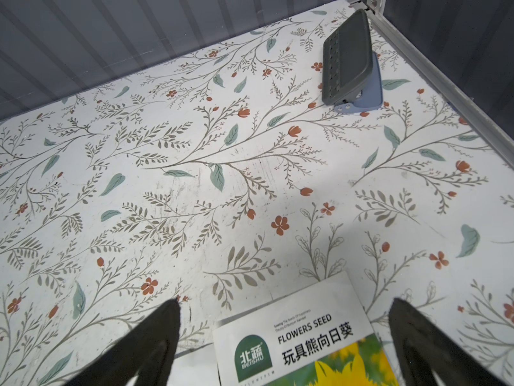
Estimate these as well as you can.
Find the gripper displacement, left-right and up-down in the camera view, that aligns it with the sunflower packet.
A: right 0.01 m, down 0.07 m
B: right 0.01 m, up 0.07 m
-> A
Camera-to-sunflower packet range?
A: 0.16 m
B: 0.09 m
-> A
